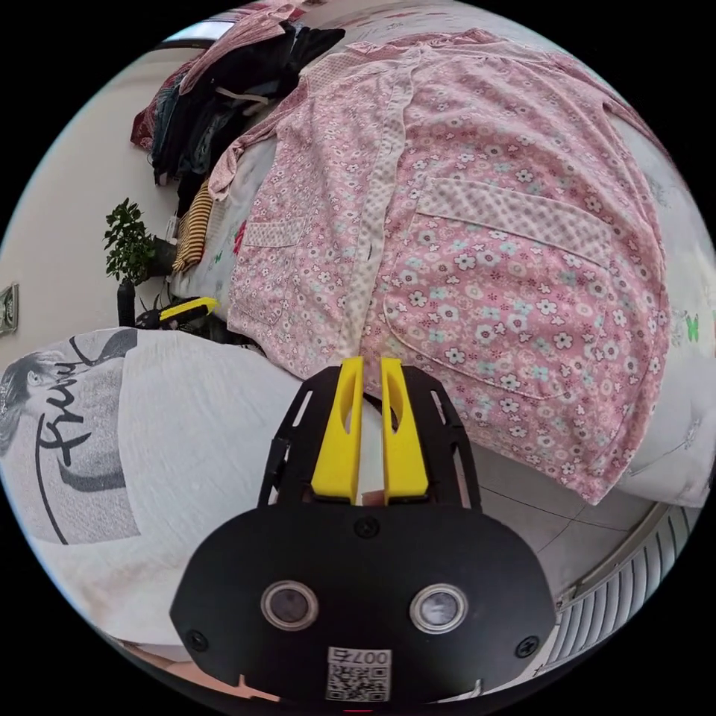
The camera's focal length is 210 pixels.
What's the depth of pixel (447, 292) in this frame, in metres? 0.139 m.
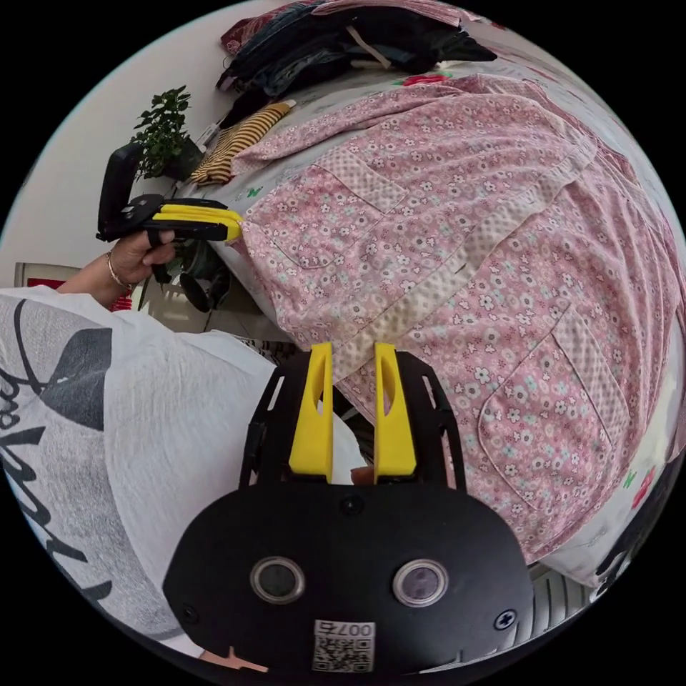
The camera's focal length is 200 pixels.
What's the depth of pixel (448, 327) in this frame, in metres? 0.146 m.
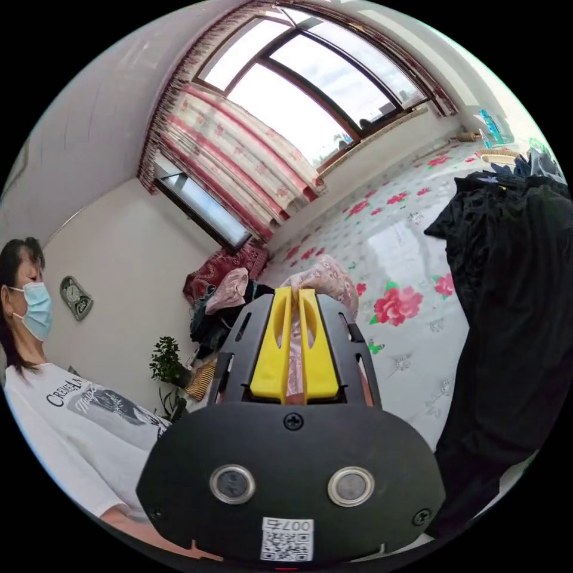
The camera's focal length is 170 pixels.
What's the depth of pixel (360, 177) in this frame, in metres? 1.327 m.
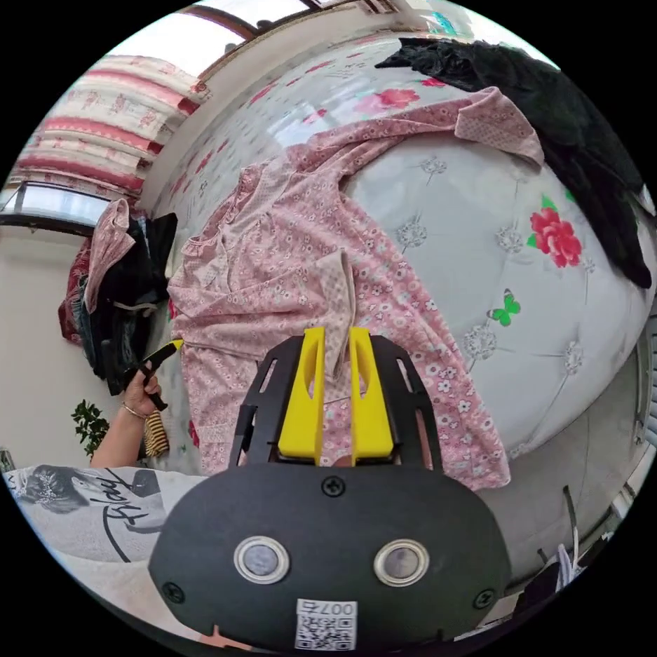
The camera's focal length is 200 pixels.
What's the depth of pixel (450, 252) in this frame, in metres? 0.180 m.
